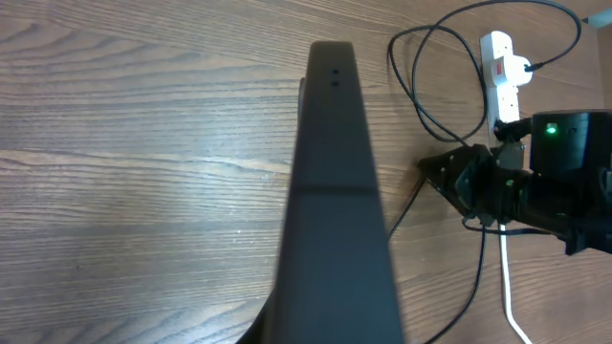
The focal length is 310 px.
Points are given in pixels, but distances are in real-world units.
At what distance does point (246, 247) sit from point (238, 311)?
72 mm

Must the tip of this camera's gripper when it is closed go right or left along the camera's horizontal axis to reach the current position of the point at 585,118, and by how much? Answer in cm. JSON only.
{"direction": "right", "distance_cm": 24.9}

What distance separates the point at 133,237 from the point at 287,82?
0.25 metres

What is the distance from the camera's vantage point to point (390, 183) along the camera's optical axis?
0.46 m

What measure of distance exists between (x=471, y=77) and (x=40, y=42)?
0.61 metres

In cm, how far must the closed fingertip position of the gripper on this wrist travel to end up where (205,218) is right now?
27.1

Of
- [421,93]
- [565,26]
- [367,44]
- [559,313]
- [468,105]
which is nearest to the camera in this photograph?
[367,44]

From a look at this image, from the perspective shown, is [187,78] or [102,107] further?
[187,78]

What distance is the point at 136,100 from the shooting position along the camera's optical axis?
0.32 metres

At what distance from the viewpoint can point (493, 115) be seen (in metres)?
0.55

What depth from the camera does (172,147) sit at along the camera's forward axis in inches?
13.11

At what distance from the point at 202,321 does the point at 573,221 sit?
0.38 meters

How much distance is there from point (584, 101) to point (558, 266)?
1.299 ft

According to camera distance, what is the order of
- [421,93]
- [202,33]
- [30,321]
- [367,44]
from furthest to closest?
1. [421,93]
2. [367,44]
3. [202,33]
4. [30,321]

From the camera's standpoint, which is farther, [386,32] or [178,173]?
[386,32]

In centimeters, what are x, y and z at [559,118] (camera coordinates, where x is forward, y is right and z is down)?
(28.6, 23.5, -5.1)

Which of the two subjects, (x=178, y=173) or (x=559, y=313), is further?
(x=559, y=313)

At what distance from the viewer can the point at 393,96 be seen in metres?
0.47

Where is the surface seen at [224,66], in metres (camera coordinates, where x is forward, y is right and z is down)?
(0.365, -0.097, -0.125)

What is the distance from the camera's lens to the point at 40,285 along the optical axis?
0.28 m

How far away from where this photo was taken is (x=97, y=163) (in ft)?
0.99

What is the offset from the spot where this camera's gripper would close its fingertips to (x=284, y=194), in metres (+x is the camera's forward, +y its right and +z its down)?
(0.288, -0.026, -0.007)

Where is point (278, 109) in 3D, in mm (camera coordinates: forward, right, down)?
(389, -35, -79)

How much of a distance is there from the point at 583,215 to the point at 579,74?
2.145ft

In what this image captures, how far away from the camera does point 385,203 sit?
448mm

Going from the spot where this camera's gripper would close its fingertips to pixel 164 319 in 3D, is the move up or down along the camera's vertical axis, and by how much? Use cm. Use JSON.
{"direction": "down", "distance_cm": 11.7}

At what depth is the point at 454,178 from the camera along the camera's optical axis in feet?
1.23
